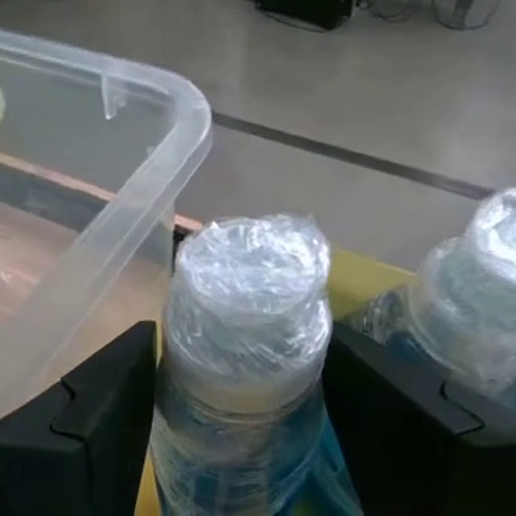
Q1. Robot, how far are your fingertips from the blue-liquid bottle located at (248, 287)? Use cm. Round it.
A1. Around 3 centimeters, I'd say.

